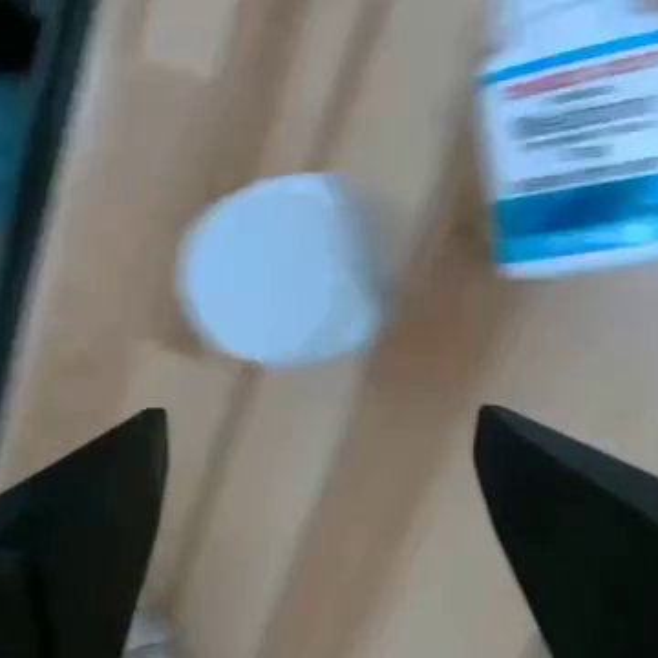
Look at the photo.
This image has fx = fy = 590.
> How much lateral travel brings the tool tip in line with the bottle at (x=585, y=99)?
6.7 cm to the right
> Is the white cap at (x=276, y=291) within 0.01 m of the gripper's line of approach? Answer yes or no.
no
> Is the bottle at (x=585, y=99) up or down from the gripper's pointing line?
up
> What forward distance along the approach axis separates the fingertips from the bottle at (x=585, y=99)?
6.3 cm
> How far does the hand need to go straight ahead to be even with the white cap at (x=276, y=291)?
3.0 cm
